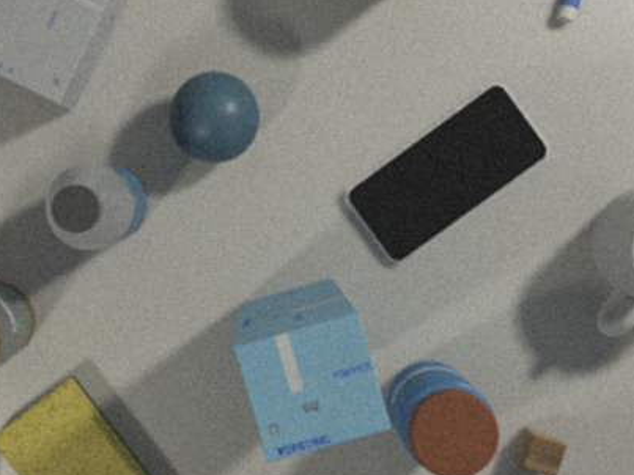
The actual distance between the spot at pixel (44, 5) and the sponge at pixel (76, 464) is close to 33.9 cm.
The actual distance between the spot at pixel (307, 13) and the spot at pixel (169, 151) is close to 14.8 cm.
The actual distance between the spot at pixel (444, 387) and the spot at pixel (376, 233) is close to 13.3 cm.
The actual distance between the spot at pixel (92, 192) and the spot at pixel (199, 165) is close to 16.1 cm.
